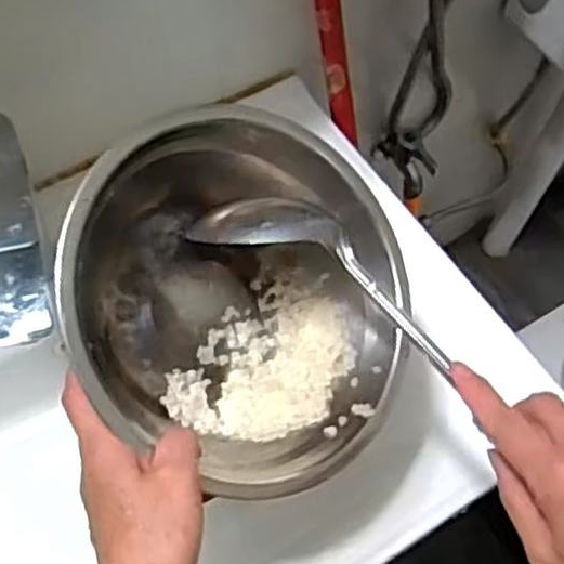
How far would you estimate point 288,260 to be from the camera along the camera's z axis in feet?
1.70

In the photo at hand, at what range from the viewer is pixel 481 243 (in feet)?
4.62

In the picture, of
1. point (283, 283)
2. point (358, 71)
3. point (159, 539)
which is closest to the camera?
point (159, 539)

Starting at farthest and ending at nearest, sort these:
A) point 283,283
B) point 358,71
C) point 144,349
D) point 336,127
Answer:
point 358,71 > point 336,127 > point 283,283 > point 144,349

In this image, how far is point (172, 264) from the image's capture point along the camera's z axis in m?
0.49

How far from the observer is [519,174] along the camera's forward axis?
1.23 m

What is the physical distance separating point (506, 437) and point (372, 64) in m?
0.59

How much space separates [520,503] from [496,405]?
47mm

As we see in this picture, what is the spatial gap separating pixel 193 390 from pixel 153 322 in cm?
4.7

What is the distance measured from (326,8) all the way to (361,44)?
0.702ft

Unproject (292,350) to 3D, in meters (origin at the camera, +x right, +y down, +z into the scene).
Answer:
(0.006, 0.043, 0.504)

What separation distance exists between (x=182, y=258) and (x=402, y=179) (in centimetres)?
52.7

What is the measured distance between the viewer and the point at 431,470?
0.59 m

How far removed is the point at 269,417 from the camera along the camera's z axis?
47.7 centimetres

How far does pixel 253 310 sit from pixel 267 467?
4.08 inches

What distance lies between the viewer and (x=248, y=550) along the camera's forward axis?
555 mm

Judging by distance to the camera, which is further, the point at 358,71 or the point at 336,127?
the point at 358,71

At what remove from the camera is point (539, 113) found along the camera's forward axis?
112.1 cm

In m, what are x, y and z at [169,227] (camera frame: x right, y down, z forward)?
(-0.070, -0.033, 0.491)

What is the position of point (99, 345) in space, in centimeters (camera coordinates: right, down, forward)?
(-10.1, 3.5, 43.7)

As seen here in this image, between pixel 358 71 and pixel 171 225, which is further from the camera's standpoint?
pixel 358 71

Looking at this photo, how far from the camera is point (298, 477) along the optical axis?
447 mm
